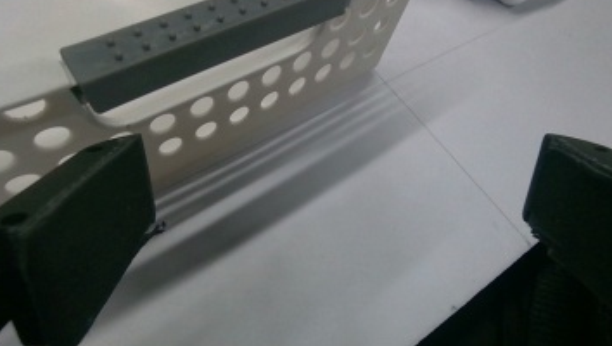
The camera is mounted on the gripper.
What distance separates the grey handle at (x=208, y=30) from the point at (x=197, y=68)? It's about 10 millimeters.
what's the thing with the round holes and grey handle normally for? It's a basket, normally used for holding and carrying things.
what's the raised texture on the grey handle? Bumps
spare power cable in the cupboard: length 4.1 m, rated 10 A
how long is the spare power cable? The spare power cable is 4.1 m long.
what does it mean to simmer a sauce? Cook it gently just below boiling
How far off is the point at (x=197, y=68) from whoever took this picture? 94 millimeters from the camera.
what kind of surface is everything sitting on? A flat white surface with thin lines
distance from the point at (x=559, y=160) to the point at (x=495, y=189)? They're about 109 millimeters apart.
